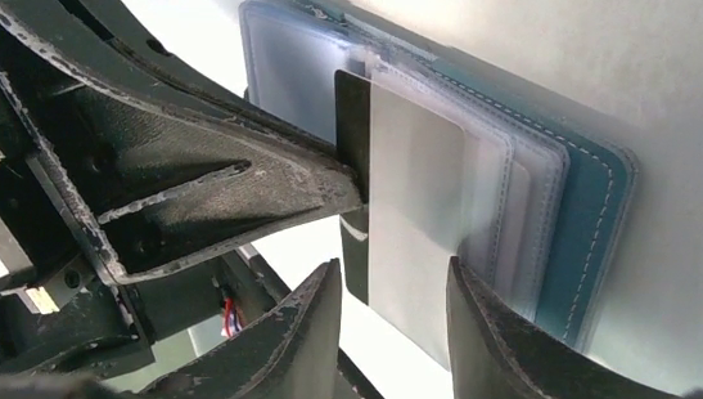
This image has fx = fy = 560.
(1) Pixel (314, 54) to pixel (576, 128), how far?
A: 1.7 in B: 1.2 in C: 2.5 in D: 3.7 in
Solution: D
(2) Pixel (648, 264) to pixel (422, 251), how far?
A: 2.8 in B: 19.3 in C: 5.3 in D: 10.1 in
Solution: A
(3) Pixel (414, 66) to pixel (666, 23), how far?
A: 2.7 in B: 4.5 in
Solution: A
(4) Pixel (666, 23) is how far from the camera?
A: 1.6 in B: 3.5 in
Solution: B
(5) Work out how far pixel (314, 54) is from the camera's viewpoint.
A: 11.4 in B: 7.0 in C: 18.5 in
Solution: B
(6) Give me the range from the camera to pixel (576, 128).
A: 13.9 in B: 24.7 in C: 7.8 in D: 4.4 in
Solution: D
